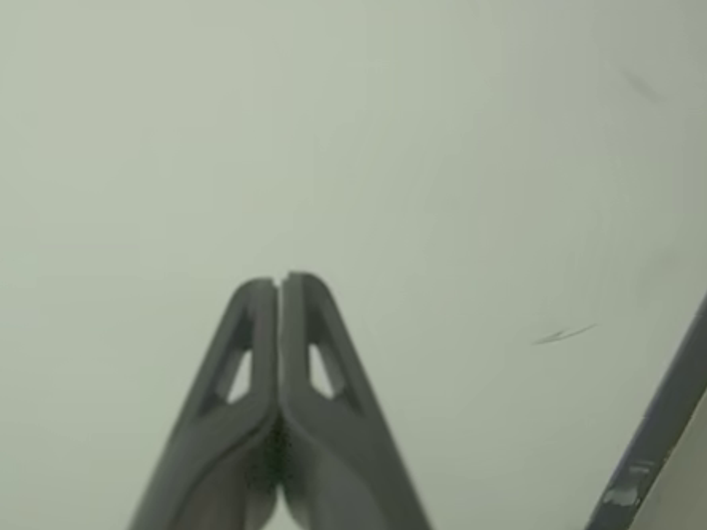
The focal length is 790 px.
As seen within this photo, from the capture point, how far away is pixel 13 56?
69.3 centimetres

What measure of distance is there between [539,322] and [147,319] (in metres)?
0.427

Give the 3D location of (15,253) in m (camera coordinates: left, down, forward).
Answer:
(0.350, -0.013, 0.787)

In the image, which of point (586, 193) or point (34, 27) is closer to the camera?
point (34, 27)

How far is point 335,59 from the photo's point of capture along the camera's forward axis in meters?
0.732

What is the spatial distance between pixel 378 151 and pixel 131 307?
31.0 cm

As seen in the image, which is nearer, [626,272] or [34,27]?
[34,27]

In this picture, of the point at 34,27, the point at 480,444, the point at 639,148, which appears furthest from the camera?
the point at 480,444

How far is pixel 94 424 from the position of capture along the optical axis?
2.985 feet

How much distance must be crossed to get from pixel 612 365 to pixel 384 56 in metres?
0.445

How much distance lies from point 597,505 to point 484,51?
61.3cm

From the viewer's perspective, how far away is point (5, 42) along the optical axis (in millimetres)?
685

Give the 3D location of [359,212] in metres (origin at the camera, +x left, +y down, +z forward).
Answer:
(-0.004, -0.051, 0.808)

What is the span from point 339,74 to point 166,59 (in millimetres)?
157

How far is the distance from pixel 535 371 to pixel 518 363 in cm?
2.5

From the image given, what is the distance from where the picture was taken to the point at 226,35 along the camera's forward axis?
711mm

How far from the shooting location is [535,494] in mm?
1024

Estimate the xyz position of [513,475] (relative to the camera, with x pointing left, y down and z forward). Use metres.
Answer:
(-0.199, 0.264, 1.004)

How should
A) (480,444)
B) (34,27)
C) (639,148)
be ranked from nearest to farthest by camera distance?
1. (34,27)
2. (639,148)
3. (480,444)

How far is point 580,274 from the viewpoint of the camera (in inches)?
34.15

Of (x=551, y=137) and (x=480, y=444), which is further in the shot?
(x=480, y=444)

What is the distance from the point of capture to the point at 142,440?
0.931 meters

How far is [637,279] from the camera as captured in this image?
876mm
